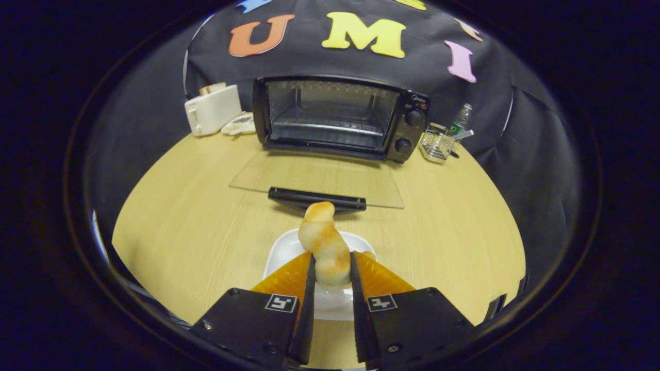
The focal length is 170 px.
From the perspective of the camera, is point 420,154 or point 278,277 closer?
point 278,277

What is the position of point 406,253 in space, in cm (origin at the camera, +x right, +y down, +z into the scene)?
(11.1, 10.9, 21.0)

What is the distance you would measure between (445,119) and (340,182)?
691mm

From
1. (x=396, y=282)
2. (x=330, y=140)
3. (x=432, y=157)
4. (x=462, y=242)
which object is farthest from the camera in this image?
(x=432, y=157)

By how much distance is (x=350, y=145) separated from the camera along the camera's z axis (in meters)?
0.349

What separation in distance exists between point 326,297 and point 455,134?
25.89 inches

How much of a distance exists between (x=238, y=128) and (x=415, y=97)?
18.84 inches

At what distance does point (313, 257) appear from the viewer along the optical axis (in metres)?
0.131

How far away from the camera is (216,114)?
378 millimetres

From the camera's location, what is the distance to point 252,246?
0.197m

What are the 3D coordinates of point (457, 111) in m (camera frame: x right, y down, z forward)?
(0.610, -0.425, 0.533)

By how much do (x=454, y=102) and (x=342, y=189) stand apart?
2.478 ft

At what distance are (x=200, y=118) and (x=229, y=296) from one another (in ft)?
1.829

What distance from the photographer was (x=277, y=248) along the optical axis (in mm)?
191

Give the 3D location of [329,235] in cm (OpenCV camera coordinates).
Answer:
(-0.1, 4.5, 13.6)

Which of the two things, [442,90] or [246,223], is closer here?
[246,223]

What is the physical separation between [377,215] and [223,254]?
24.9cm

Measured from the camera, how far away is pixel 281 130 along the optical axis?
343 mm

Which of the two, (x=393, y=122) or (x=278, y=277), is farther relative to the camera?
(x=393, y=122)

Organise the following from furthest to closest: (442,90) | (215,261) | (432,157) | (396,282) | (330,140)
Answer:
(442,90), (432,157), (330,140), (215,261), (396,282)

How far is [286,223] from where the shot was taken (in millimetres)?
235

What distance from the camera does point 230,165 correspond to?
1.053ft

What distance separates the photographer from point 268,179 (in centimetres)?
30.1
